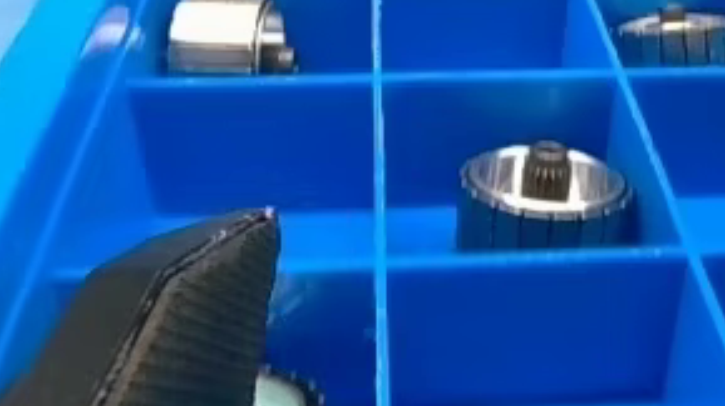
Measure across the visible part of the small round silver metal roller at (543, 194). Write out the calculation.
Physical size ≈ 3.3 cm
Edges: (459, 196), (632, 192)
Size in the image = √((632 - 459)² + (196 - 192)²) = 173 px
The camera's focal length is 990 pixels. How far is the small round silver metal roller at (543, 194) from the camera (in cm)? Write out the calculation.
Depth = focal length × physical size / size in the image = 990 × 3.3 / 173 = 18.9 cm
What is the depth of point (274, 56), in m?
0.221
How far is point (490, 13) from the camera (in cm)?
24.5
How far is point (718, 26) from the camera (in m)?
0.244
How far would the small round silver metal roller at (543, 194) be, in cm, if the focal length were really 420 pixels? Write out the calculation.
Depth = focal length × physical size / size in the image = 420 × 3.3 / 173 = 8.0 cm
